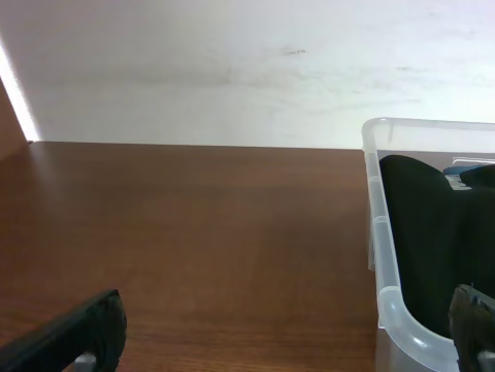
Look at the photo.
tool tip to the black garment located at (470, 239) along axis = 0.09 metres
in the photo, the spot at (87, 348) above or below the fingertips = below
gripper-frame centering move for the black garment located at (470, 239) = 0.10 metres right / 0.04 metres down
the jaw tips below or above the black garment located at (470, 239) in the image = below
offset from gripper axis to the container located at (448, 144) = 0.17 metres right / 0.04 metres down
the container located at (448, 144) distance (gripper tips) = 0.32 metres
